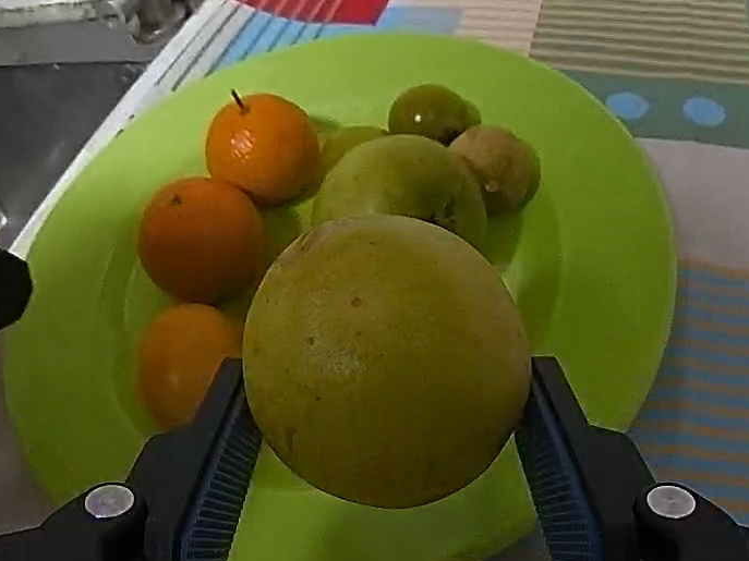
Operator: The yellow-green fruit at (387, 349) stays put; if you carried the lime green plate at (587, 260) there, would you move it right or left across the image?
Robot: left
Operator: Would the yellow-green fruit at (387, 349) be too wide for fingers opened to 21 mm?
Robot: Yes
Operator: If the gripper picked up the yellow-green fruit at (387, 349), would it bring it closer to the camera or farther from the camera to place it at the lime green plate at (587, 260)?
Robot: farther
